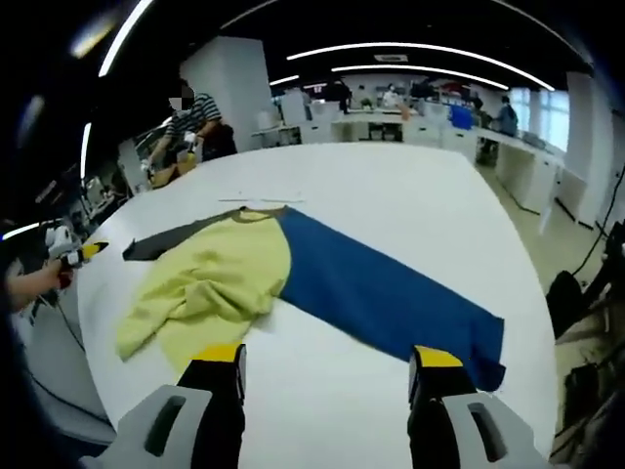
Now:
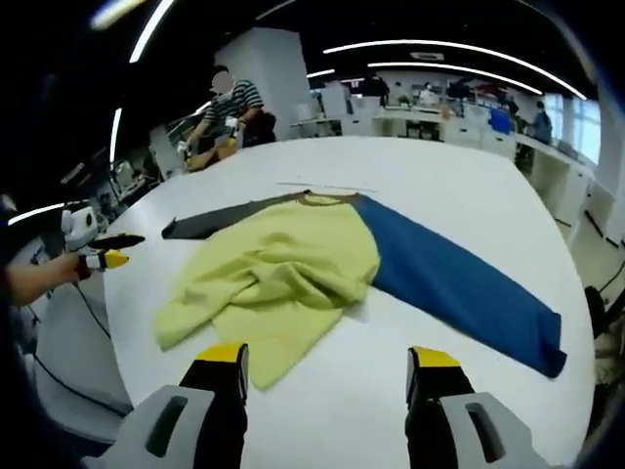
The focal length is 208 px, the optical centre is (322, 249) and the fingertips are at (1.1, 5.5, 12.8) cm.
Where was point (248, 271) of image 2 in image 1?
[183, 288]
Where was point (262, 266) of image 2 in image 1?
[193, 283]
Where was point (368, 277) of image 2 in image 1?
[274, 290]
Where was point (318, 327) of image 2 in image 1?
[229, 338]
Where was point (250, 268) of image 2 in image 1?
[185, 285]
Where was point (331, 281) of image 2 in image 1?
[237, 296]
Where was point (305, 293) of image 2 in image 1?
[219, 307]
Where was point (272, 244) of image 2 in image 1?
[205, 262]
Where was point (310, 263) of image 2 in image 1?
[222, 280]
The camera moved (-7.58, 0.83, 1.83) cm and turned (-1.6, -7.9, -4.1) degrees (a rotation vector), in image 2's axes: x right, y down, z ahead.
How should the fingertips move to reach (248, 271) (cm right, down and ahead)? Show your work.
Match in image 1: (183, 288)
Lens distortion: too large to triangulate
Depth: about 26.9 cm
Right of the camera: about -10.1 cm
Down from the camera: about 2.9 cm
Offset = (right, down, depth) - fingertips = (-10.1, 2.9, 26.9) - (1.1, 5.5, 12.8) = (-11.2, -2.6, 14.1) cm
Between the fingers? no
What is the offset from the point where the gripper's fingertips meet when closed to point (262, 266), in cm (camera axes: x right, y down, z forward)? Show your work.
Match in image 1: (193, 283)
Lens distortion: too large to triangulate
Depth: about 26.7 cm
Right of the camera: about -8.0 cm
Down from the camera: about 2.2 cm
Offset = (right, down, depth) - fingertips = (-8.0, 2.2, 26.7) - (1.1, 5.5, 12.8) = (-9.1, -3.3, 13.9) cm
Between the fingers? no
